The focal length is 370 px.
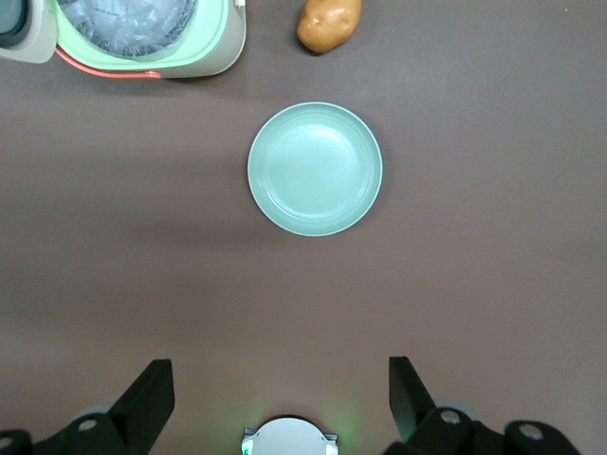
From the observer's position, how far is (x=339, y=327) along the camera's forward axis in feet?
2.06

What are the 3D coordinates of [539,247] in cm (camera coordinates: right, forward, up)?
(37.4, 58.5, -3.2)

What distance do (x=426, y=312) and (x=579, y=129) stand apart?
1.186ft

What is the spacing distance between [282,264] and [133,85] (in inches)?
13.72

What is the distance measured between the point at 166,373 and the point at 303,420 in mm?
631

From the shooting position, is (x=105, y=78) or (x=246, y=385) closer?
(x=105, y=78)

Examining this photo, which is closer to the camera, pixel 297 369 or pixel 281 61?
pixel 281 61

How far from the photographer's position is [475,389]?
2.174 ft

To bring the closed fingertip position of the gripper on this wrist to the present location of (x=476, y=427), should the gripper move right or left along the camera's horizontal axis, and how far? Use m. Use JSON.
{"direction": "right", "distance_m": 0.052}

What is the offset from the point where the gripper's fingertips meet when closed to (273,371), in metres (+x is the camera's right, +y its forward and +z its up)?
(-0.052, 0.501, -0.204)

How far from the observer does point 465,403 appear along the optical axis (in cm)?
67.3

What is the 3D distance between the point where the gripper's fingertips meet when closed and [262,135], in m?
0.42

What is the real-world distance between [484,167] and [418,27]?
0.22 m

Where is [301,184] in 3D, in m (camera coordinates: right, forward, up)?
(-0.010, 0.553, 0.066)

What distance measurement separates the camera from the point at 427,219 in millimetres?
575

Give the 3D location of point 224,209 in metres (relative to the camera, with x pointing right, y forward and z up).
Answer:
(-0.131, 0.574, 0.030)

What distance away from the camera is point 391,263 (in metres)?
0.60

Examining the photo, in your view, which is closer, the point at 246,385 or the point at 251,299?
the point at 251,299

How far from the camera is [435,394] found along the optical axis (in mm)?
668

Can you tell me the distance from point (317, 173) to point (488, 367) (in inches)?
18.28

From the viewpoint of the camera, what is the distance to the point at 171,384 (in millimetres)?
136

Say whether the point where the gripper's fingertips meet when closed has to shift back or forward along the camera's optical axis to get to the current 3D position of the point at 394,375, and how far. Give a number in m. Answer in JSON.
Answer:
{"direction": "back", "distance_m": 0.029}

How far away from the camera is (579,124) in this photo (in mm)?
532

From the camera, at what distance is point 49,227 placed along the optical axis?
0.59 m

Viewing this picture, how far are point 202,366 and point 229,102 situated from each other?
456mm
